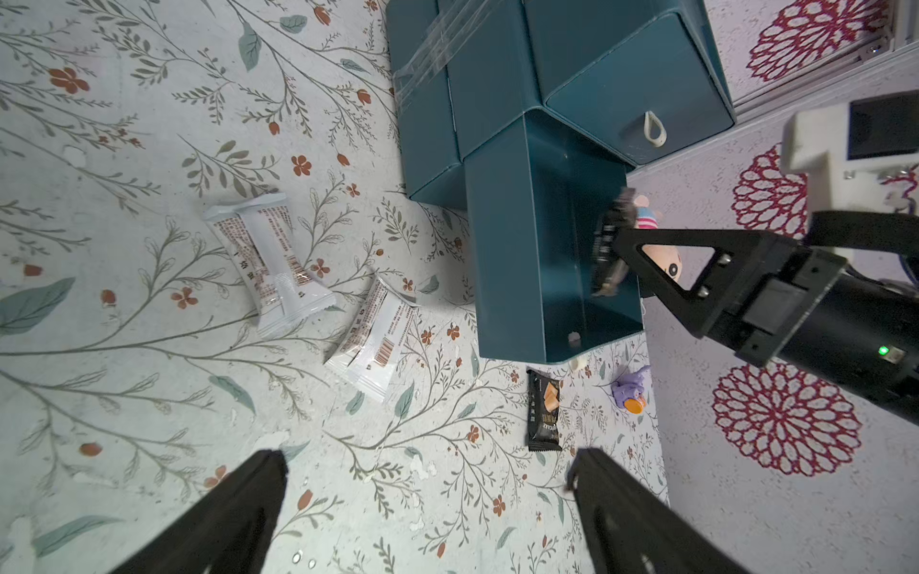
Q: Tell me whether the jaws would still fall short of the whitish packet at (x=250, y=226) once pushed 6 cm along their axis. Answer yes or no.
A: yes
Q: Looking at the image, how far left or right of the fingertips is the whitish packet at (x=250, y=226)? Use a full sentence.
A: The off-center distance of the whitish packet at (x=250, y=226) from the gripper centerline is 12.0 cm left.
